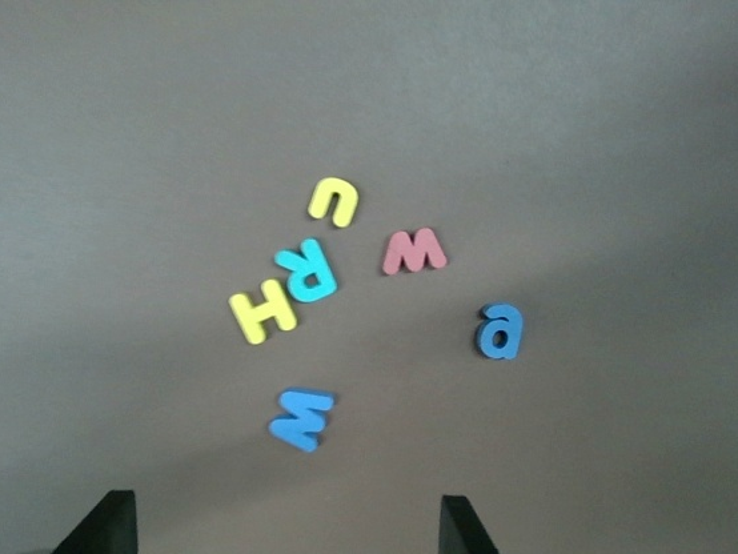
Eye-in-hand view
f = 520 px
how far r the fingers from the blue letter at (498, 333)
I need it in cm.
=> 19.8
